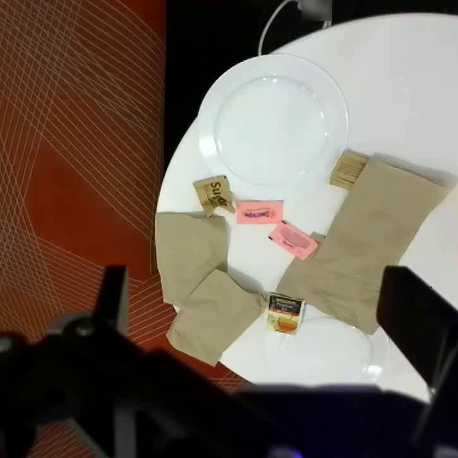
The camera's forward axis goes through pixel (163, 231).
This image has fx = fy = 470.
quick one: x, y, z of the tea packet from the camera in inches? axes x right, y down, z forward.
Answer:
(7.1, 4.9, 27.5)
